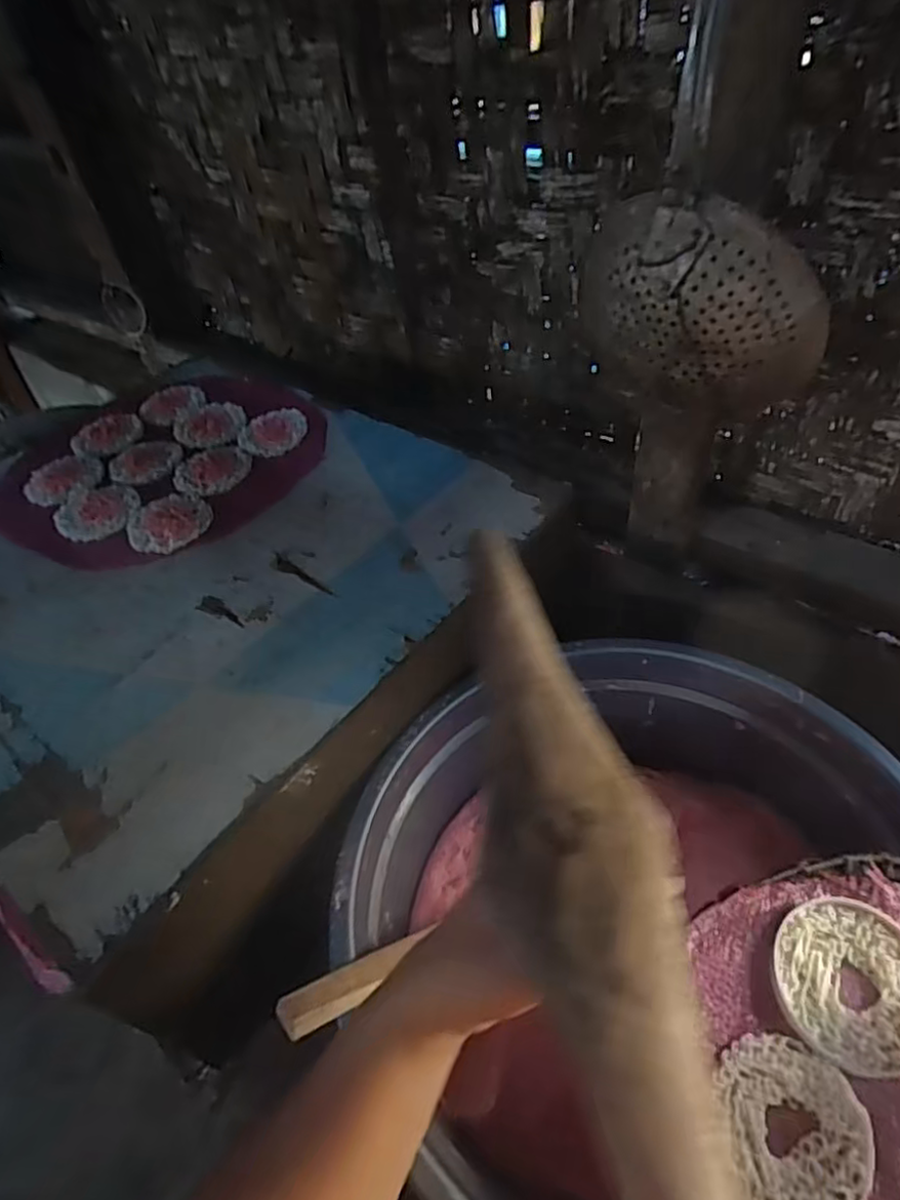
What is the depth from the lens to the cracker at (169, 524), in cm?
64.5
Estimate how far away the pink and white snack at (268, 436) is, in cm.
74.3
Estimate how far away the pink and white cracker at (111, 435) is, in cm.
77.4
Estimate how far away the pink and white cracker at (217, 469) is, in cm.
70.3
